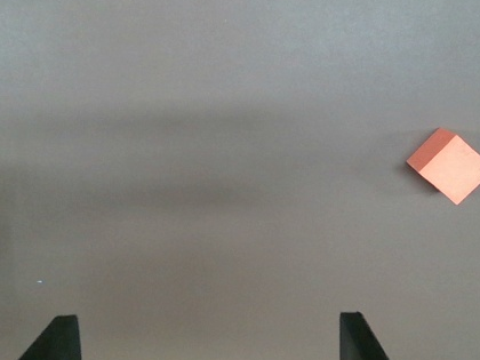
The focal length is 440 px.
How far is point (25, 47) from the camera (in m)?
0.585
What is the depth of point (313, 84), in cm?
55.6
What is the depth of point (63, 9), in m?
0.569
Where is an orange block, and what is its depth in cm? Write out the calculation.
Position in the image: (447, 161)
Endpoints: (424, 142), (476, 187)
Size in the image = √((476 - 424)² + (187 - 142)²) = 69 px
Real size ≈ 7.8 cm
Distance from the camera = focal length × real size / size in the image = 440 × 7.8 / 69 = 49.7 cm
